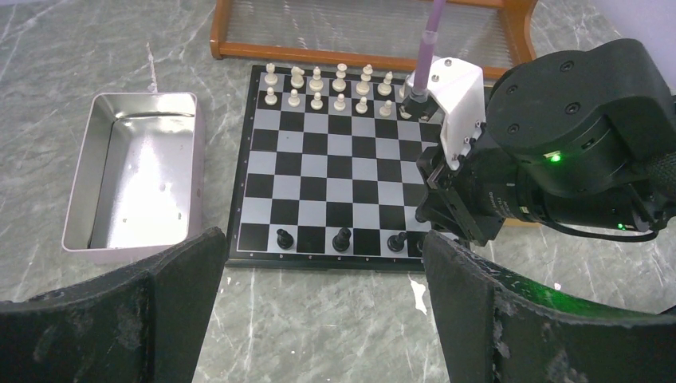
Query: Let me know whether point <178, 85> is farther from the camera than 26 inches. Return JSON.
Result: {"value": false}
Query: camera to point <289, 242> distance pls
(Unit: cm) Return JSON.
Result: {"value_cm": 37.6}
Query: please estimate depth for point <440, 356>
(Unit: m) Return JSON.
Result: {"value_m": 0.366}
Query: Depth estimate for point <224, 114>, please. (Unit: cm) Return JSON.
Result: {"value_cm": 46.2}
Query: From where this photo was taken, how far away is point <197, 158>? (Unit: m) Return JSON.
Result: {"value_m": 0.393}
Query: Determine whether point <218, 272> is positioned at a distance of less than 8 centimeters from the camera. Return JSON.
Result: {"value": false}
